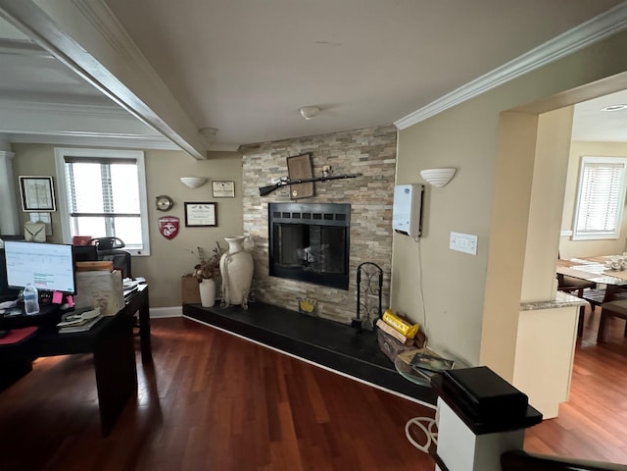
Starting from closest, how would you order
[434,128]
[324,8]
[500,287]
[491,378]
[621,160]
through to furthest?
[491,378]
[324,8]
[500,287]
[434,128]
[621,160]

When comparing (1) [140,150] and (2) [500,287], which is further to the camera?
(1) [140,150]

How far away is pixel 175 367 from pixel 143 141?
2619 mm

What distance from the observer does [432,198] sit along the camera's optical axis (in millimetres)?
2373

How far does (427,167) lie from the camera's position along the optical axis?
7.86 feet

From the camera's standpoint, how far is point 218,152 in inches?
155

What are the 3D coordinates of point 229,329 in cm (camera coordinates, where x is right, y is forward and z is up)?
(-97, 349, -109)

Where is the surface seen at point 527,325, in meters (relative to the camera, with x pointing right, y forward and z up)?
(1.46, 2.04, -0.61)

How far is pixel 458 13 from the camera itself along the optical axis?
3.87 feet

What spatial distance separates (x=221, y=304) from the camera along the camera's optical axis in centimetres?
378

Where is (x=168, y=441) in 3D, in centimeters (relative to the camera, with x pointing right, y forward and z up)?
(-93, 192, -132)

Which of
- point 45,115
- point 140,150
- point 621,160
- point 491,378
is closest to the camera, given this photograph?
point 491,378

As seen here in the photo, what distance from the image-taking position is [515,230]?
72.7 inches

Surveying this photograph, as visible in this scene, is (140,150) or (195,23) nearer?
(195,23)

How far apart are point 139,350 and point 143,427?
1.24 metres

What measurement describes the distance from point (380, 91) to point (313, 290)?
7.36 ft

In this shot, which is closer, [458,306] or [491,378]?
[491,378]

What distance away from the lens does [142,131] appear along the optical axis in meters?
2.92

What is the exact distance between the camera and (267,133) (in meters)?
3.26

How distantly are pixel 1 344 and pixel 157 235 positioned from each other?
225 cm

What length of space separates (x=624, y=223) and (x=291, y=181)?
524cm

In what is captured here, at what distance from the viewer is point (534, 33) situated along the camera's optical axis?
4.32ft

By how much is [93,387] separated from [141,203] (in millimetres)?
2102
